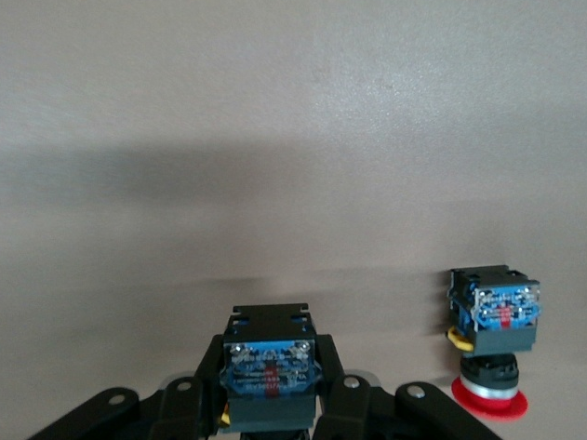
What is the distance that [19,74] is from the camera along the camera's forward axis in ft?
0.56

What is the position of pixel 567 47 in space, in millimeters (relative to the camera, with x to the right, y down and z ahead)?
(135, -84, 174)

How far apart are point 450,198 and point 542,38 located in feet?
0.29

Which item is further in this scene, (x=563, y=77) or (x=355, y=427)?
(x=563, y=77)

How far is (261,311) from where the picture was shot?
0.15 meters

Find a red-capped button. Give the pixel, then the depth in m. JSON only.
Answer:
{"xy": [490, 336], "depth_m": 0.180}

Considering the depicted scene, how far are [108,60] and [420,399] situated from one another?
0.626 ft

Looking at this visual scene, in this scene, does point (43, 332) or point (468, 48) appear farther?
point (43, 332)

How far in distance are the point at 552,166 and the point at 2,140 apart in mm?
282

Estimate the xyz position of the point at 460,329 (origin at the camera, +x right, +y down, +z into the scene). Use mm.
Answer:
(90, 59, 192)

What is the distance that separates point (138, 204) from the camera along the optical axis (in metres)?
0.19

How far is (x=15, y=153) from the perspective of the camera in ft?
0.59

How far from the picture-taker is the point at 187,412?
99 mm

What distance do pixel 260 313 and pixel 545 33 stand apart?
190 millimetres

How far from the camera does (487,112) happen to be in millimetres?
181

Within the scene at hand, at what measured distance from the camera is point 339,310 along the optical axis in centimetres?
20.5

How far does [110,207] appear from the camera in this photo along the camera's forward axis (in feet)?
0.61
